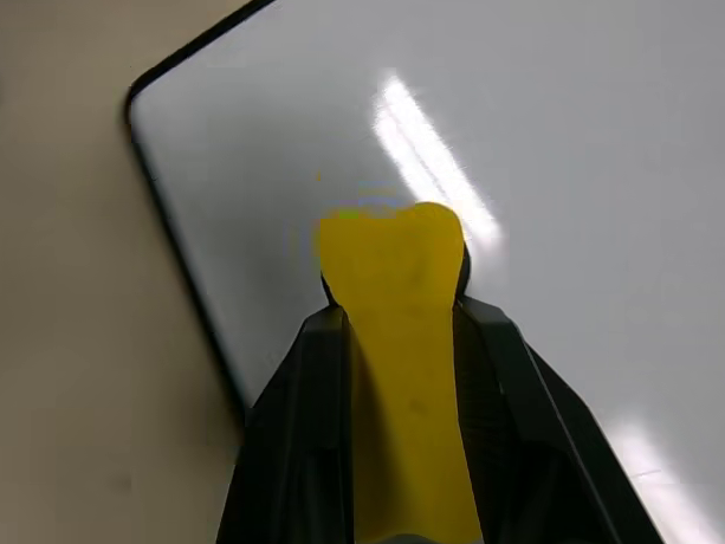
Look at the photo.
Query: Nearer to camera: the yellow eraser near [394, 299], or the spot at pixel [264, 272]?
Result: the yellow eraser near [394, 299]
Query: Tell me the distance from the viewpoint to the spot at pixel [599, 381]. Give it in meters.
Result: 0.101 meters
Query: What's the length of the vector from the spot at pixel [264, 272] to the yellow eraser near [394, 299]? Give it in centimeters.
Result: 4.2 centimeters
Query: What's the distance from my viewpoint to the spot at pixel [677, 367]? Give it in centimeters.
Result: 9.9 centimeters
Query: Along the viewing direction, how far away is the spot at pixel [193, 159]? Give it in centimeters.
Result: 13.1 centimeters
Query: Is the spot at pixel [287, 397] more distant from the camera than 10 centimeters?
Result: no
